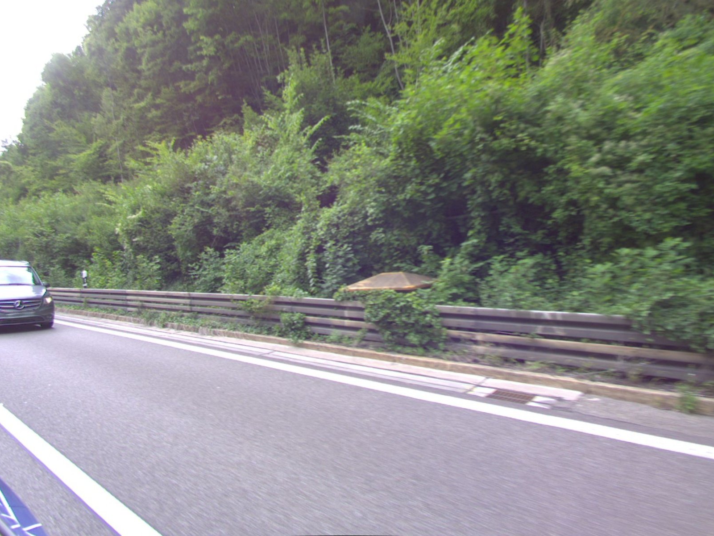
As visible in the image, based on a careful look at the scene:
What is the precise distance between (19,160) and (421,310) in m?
66.3

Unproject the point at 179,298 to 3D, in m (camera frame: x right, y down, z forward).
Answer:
(-4.84, 0.79, 12.03)

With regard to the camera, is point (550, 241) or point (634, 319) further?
point (550, 241)

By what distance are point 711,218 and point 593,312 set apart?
6.84ft

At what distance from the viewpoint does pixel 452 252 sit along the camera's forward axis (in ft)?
28.4

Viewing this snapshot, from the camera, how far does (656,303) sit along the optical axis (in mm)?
5003

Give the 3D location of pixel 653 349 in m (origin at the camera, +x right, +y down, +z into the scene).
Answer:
(3.32, 0.88, 5.05)

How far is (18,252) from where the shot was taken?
2455cm

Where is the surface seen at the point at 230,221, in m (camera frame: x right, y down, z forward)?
(-3.98, -1.42, 13.93)

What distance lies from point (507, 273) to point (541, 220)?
55.7 inches

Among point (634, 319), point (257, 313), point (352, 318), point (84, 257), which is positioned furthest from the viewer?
point (84, 257)

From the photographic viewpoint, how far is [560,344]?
5.64 metres

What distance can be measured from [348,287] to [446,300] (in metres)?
2.66

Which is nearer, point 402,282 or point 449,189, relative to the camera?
point 402,282

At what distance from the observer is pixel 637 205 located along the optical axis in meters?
6.21

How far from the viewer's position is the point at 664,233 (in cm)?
620

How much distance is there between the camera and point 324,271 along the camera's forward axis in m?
9.76

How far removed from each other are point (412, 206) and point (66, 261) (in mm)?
19831

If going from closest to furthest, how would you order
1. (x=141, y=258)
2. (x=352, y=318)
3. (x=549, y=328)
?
(x=549, y=328)
(x=352, y=318)
(x=141, y=258)

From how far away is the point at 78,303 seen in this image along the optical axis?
16903mm

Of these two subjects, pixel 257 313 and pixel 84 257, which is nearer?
pixel 257 313

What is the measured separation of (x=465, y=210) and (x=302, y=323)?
4.24 m

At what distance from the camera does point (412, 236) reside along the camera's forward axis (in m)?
8.99
